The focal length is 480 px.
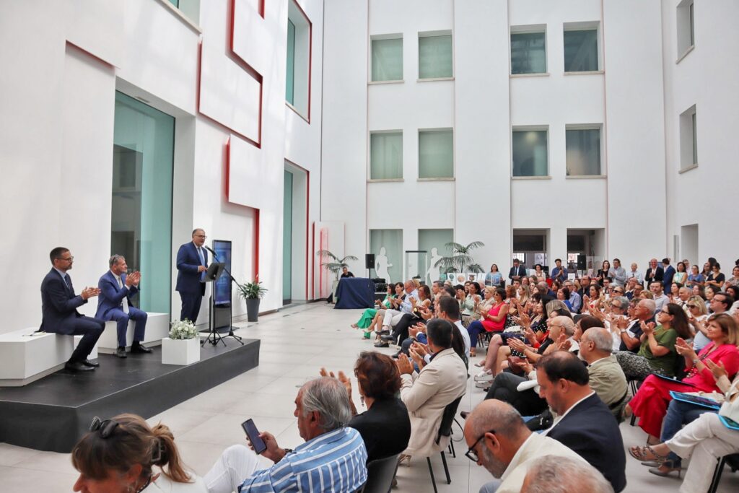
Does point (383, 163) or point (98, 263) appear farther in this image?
point (383, 163)

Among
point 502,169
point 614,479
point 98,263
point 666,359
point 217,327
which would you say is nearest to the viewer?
point 614,479

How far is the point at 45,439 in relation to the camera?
377 centimetres

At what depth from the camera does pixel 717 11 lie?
466 inches

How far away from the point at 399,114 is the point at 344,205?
391 cm

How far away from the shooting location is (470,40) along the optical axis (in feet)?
55.8

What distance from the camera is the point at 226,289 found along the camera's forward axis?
1066cm

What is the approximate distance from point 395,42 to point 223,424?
16.7 meters

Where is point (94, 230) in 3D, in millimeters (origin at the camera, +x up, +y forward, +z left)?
(225, 6809, 3897)

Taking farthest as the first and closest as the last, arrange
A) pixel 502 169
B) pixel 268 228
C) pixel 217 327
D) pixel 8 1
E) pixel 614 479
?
pixel 502 169, pixel 268 228, pixel 217 327, pixel 8 1, pixel 614 479

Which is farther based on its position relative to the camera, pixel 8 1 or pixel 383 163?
pixel 383 163

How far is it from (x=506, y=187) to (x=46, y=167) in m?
13.9

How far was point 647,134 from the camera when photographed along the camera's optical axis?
51.8 ft

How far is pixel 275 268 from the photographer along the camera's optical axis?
1321 cm

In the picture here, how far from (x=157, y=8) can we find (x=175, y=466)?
8.63m

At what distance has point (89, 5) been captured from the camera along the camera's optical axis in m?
6.48

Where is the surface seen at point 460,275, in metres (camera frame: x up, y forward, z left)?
(-0.92, 15.29, -2.89)

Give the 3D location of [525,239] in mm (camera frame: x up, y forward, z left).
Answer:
(296, 19688, -6412)

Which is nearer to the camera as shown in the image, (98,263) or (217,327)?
(98,263)

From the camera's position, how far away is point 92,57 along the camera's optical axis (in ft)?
22.0

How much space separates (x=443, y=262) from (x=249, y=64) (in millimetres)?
9222

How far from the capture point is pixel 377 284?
15680 millimetres

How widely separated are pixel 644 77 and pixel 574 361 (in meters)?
16.9
